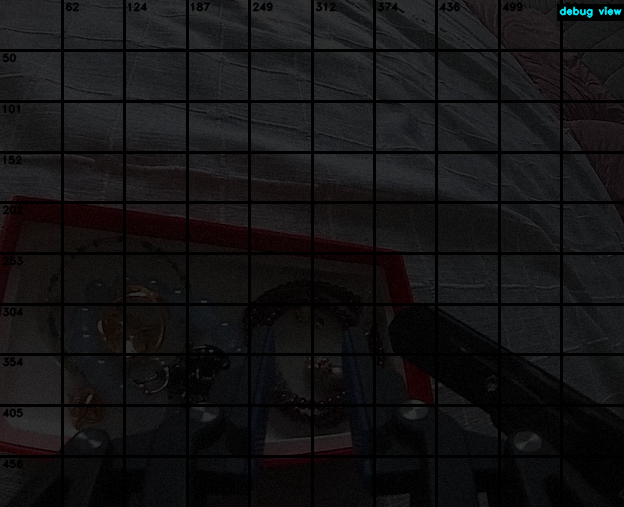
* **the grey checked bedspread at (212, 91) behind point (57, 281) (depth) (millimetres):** 143
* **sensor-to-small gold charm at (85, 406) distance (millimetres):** 108
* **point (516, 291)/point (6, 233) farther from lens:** point (516, 291)
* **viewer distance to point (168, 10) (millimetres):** 298
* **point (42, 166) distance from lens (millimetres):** 176
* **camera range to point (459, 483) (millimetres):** 56
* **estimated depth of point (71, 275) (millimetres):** 124
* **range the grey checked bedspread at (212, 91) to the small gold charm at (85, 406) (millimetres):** 236
